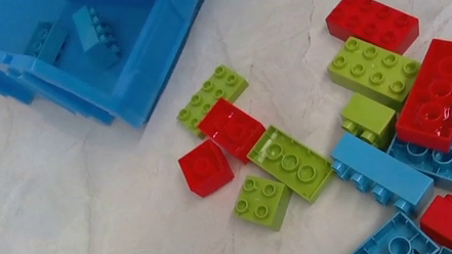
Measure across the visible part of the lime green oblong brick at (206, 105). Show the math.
Real size ≈ 6.3 cm
Endpoints: (187, 128), (236, 72)
Size in pixels = √((236 − 187)² + (128 − 72)²) = 74 px
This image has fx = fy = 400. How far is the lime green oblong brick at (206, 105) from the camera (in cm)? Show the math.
Depth = focal length × real size ÷ size in pixels = 400 × 6.3 ÷ 74 = 34.1 cm
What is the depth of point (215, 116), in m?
0.32
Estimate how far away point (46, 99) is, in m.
0.45
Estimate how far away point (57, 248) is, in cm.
36.9
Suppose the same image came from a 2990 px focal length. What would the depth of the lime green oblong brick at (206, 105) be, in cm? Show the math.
Depth = focal length × real size ÷ size in pixels = 2990 × 6.3 ÷ 74 = 254.6 cm
